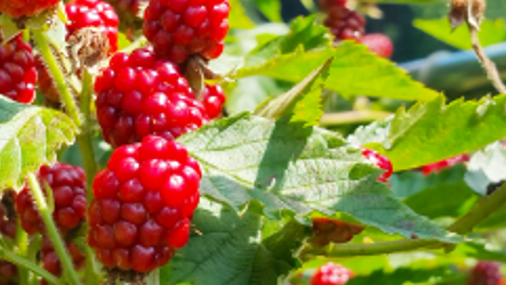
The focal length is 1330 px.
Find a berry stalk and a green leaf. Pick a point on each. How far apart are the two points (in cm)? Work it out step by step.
Berry stalk: at (53, 233), depth ≈ 20.6 cm
Green leaf: at (299, 174), depth ≈ 19.1 cm
Offset in the image plane ≈ 3.8 cm
Depth offset = 20.6 - 19.1 = 1.5 cm
Distance = √(offset in the image plane² + depth offset²) = √(3.8² + 1.5²) = 4.1 cm
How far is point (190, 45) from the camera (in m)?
0.21
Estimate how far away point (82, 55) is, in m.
0.21
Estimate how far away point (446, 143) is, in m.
0.21
